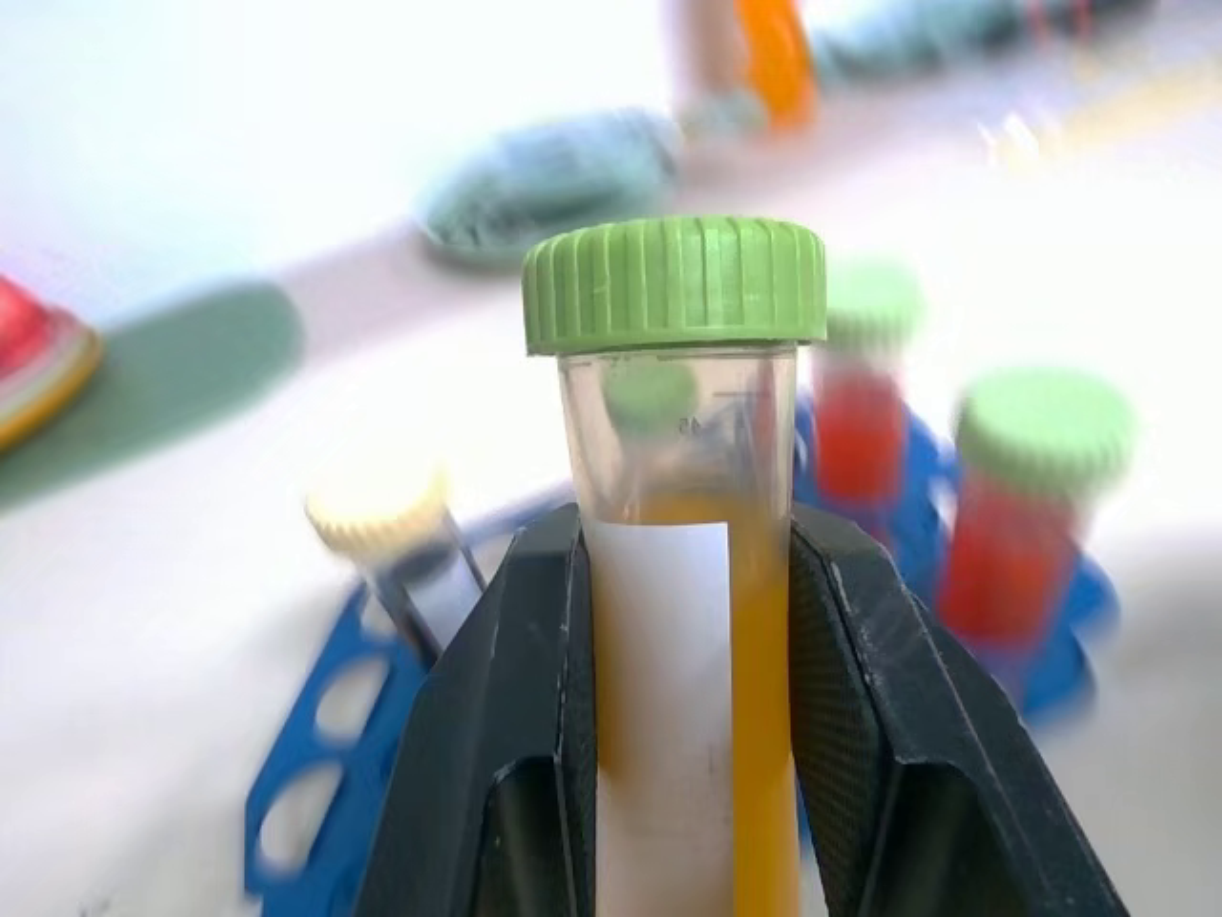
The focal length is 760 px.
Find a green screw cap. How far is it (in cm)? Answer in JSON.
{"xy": [673, 281], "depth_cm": 7.1}
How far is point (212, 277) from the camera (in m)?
0.62
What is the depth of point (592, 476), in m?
0.08
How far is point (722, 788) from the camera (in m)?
0.08
